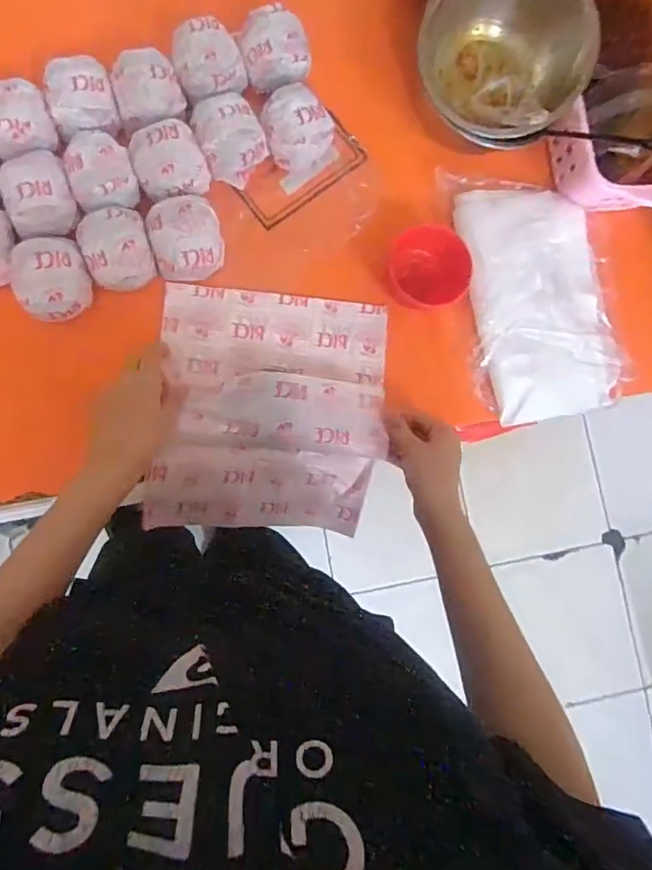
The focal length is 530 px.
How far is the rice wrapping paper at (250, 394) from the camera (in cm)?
57.2
